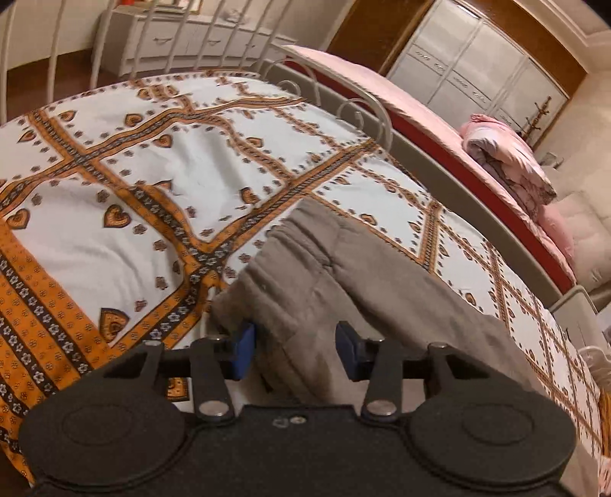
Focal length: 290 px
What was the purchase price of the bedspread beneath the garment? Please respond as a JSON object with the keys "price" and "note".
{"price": null, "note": "The purchase price of the bedspread cannot be determined from the photo."}

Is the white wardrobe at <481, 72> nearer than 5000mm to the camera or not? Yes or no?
Yes.

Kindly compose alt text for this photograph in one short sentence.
A black gripper faces a greyish-brown garment on a patterned bedspread in a bedroom.

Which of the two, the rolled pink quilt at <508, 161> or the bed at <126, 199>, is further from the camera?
The rolled pink quilt.

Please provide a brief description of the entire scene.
The photo shows a bedroom in which a greyish-brown garment lies on a bed covered with a white, orange and brown patterned bedspread. A black gripper with blue-tipped fingers occupies the foreground. Behind the bed are a second bed with pink bedding, a large wardrobe with pale doors, and a white piece of furniture with drawers.

